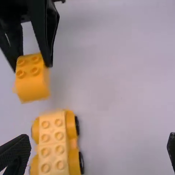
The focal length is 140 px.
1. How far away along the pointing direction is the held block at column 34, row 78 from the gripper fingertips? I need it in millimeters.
about 71 mm
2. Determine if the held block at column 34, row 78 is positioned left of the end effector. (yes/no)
yes
